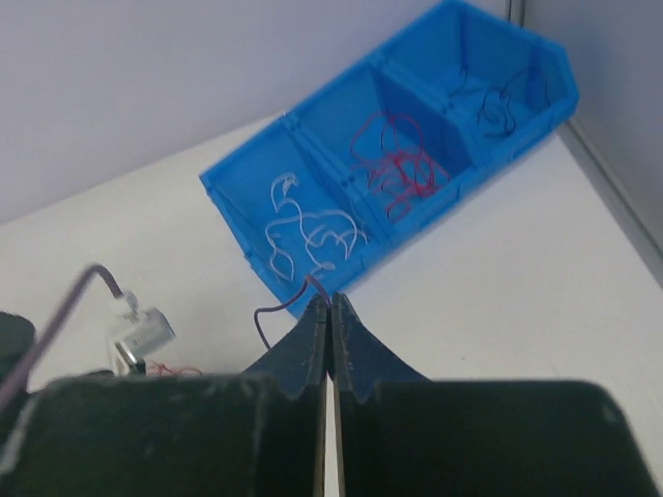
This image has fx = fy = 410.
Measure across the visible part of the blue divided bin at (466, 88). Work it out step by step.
True size ~ 45.1 cm
Edges: (244, 252), (539, 36)
Size in the image = sqrt((539 - 244)**2 + (252 - 36)**2) = 366 px
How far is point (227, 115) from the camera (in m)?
0.740
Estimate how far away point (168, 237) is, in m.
0.688
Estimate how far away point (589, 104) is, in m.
0.554
